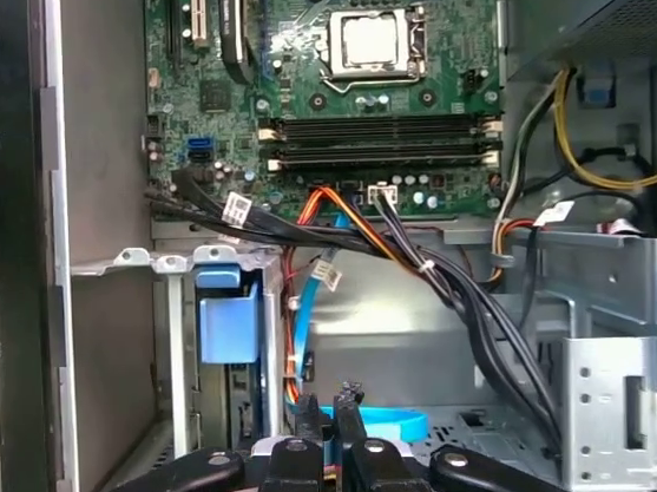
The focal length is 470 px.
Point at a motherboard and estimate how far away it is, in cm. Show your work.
Pixel: (313, 65)
Opposite edges: (148, 80), (499, 80)
Size in pixels = 499 - 148 = 351 px
Real size ≈ 24.3 cm
Distance = focal length * real size / size in pixels = 470 * 24.3 / 351 = 32.5 cm
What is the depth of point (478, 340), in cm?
23.2
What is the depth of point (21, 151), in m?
0.17
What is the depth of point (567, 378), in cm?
17.8
